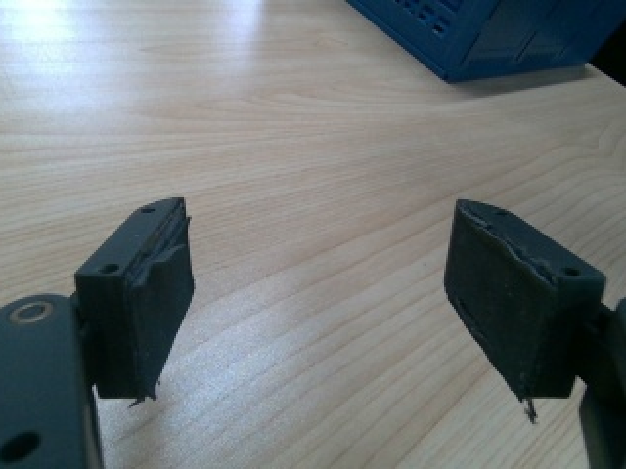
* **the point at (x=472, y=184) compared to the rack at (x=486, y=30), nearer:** The point at (x=472, y=184)
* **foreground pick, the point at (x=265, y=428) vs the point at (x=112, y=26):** The point at (x=265, y=428)
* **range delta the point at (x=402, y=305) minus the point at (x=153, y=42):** -69mm
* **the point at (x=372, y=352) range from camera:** 155mm
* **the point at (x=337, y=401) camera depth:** 139mm
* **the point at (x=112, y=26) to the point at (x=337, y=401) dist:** 238mm
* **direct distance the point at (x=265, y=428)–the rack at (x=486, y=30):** 304mm
